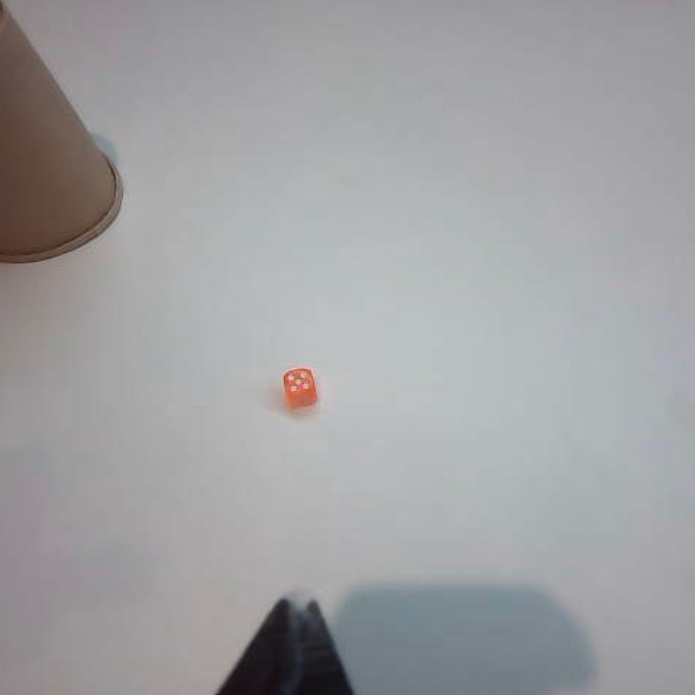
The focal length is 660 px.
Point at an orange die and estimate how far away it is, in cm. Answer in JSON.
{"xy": [297, 380], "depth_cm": 26.2}
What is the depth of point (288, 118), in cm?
34.6
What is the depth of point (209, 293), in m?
0.29
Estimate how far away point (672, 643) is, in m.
0.23
